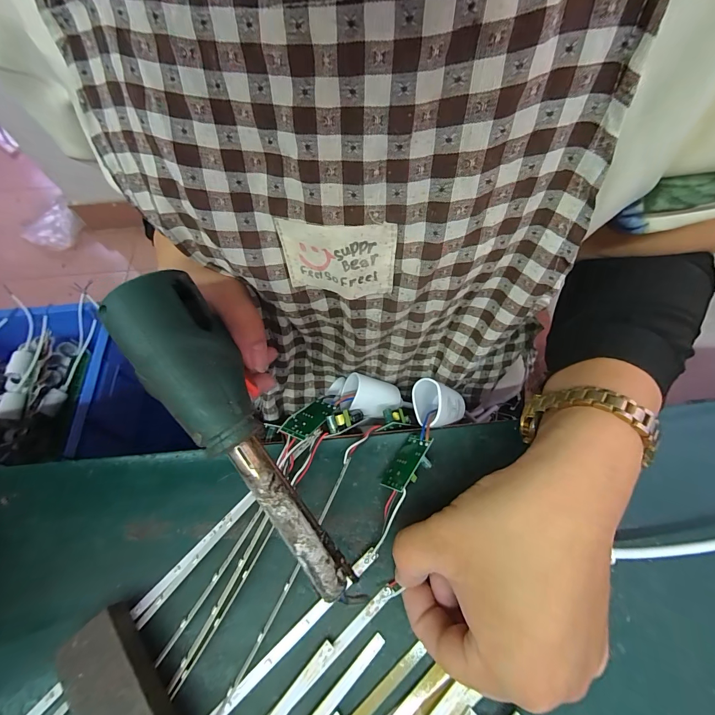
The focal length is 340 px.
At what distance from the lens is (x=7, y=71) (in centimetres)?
19.9

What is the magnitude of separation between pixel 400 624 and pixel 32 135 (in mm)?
1584

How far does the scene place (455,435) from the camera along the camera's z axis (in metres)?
0.225

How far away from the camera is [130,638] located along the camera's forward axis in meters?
0.173

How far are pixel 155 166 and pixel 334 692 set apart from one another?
0.270 m

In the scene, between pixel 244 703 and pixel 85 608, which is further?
pixel 85 608

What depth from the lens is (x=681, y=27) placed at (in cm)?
11.1

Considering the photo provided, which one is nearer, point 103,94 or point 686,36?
point 686,36

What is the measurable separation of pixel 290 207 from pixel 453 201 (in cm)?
7.3

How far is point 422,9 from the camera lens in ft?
0.330

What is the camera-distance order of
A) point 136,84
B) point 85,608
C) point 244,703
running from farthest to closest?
point 85,608 → point 244,703 → point 136,84

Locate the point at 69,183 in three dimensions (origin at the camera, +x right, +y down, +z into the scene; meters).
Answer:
(-1.002, -0.612, 1.165)

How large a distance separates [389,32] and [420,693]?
278mm

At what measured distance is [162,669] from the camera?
176 millimetres

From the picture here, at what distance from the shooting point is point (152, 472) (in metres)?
0.219

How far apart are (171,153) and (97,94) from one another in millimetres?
51

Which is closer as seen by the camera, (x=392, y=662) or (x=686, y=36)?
(x=686, y=36)

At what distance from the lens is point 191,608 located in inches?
7.42

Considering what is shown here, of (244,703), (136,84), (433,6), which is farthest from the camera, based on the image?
(244,703)

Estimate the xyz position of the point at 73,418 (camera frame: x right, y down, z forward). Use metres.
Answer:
(-0.477, 0.102, 0.570)

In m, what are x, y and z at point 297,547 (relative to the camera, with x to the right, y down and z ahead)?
(-0.026, 0.084, 0.151)

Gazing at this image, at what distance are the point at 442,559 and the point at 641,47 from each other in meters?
0.203

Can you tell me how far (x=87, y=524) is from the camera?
211 mm
